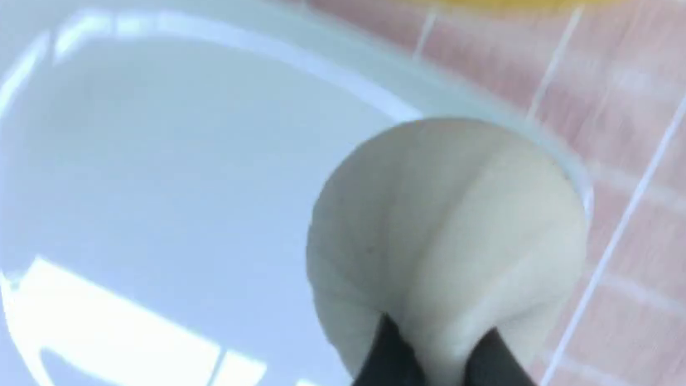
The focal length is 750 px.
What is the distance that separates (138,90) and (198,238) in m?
0.07

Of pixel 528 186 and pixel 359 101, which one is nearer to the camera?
pixel 528 186

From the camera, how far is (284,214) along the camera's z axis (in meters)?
0.31

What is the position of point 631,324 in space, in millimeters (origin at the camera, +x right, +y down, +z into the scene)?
(111, 51, 284)

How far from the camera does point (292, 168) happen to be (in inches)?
11.94

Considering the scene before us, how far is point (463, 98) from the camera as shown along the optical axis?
283 millimetres

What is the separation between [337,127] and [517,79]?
7.2 cm

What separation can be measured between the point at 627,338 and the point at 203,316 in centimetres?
17.2

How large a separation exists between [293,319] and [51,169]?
122 mm

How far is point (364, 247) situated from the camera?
0.11 meters

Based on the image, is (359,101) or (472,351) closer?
(472,351)

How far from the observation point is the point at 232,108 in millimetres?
306

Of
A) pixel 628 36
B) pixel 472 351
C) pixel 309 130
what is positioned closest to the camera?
pixel 472 351

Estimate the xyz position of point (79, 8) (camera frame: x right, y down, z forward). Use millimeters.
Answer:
(-105, -74, 309)

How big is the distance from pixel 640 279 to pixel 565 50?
3.62 inches

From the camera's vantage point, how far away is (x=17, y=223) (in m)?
0.34

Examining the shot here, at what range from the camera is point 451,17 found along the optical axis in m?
0.29

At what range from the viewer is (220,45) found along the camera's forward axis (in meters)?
0.30

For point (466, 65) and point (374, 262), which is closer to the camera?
point (374, 262)

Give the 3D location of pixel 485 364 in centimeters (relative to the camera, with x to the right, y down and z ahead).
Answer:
(1.8, 2.2, 9.4)

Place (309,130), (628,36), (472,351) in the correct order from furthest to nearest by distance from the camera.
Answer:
(309,130)
(628,36)
(472,351)

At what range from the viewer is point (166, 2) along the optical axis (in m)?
0.30

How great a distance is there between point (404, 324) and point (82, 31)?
0.26 meters
